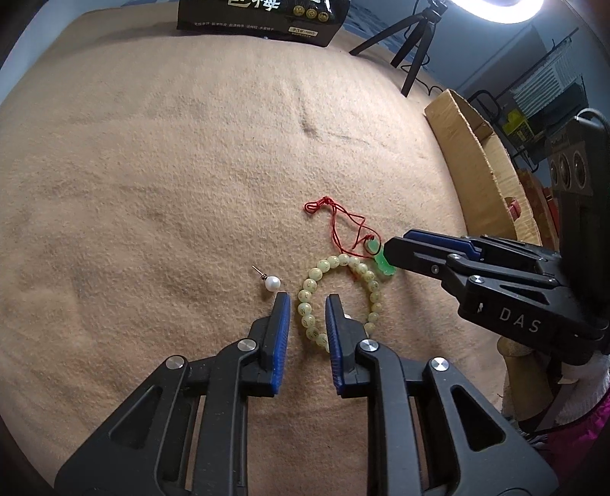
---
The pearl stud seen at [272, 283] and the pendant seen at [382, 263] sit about 8.2 centimeters from each other.
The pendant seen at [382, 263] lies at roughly 16.2 centimeters from the camera.
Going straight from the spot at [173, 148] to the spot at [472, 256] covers 21.6 centimeters.
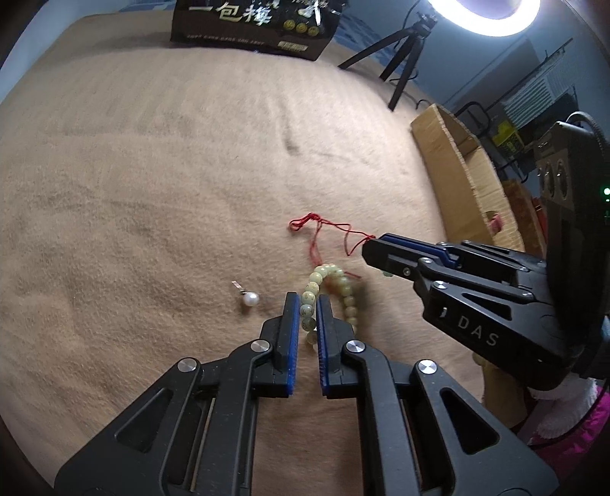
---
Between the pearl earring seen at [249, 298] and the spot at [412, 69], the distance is 42.8 centimeters.
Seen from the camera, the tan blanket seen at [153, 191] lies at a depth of 13.2 centimeters.
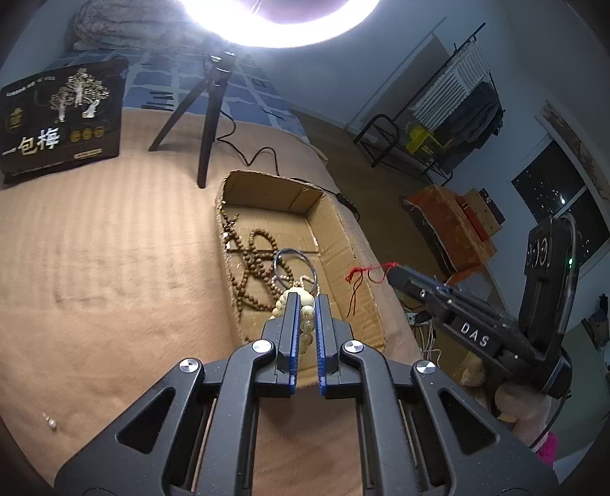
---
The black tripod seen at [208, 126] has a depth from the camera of 29.2 centimeters.
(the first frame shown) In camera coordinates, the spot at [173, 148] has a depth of 13.4 centimeters.
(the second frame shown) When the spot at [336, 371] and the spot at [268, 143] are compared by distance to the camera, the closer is the spot at [336, 371].
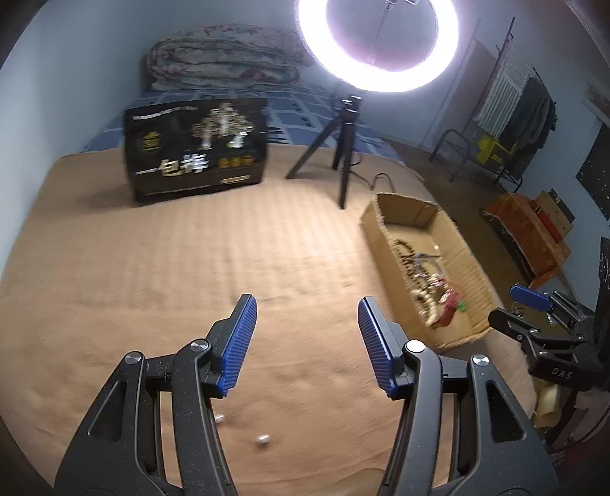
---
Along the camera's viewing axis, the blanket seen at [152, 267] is 25.4 centimeters out.
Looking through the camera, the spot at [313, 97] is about 104.5 centimeters away.
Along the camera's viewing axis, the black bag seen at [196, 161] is 32.2 centimeters out.
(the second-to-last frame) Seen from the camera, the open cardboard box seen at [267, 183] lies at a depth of 33.0 centimeters.
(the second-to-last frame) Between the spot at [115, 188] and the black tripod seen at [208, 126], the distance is 16.2 centimeters.
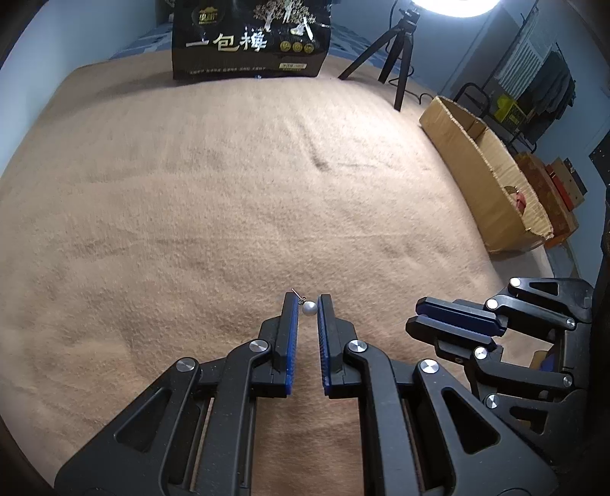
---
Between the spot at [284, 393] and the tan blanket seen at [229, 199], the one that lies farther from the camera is the tan blanket seen at [229, 199].
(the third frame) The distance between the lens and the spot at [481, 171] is 226.1 centimeters.
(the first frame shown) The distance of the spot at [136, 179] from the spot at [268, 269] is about 10.4 centimeters.
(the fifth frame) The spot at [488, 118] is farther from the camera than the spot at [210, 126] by 152.7 centimeters.
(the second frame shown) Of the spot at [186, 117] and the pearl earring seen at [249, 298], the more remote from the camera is the spot at [186, 117].
